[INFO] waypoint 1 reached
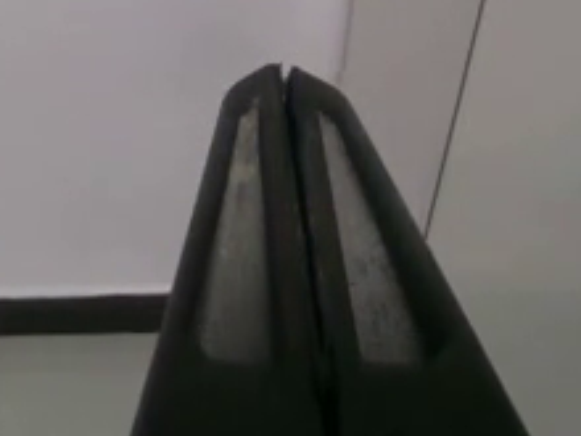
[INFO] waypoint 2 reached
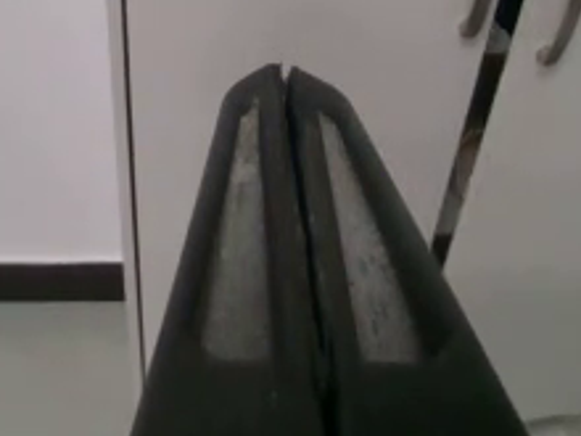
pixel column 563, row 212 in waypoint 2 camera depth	0.822m
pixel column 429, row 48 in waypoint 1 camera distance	0.654m
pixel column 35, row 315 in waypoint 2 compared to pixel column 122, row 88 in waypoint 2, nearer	pixel column 122, row 88 in waypoint 2
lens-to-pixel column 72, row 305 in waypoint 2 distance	1.294m
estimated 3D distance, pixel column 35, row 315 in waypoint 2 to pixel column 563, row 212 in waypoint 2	0.792m
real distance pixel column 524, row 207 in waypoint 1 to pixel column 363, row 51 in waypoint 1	0.246m
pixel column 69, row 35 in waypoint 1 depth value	0.893m
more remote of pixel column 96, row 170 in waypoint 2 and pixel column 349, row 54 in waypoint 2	pixel column 96, row 170 in waypoint 2
